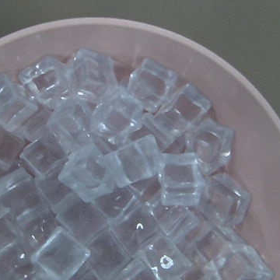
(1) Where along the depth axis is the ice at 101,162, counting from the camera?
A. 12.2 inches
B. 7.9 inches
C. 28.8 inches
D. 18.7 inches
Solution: B. 7.9 inches
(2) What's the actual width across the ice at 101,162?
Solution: 1.0 inches
